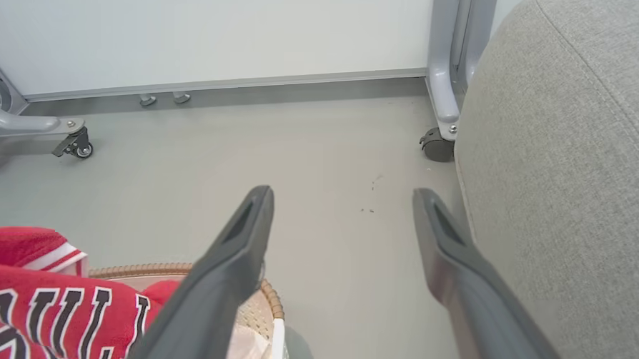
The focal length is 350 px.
Compute the depth of pixel (612, 206) in camera coordinates.
A: 19 centimeters B: 28 centimeters C: 12 centimeters
A
Of the seat at pixel (622, 197) and pixel (320, 70), which sits deeper in the scene?
A: the seat at pixel (622, 197) B: pixel (320, 70)
B
Guess how far pixel (399, 99) is from the lens.
A: 51 centimeters B: 75 centimeters C: 111 centimeters
B
Need depth of pixel (407, 55) from the camera.
A: 133 centimeters B: 68 centimeters C: 261 centimeters
B
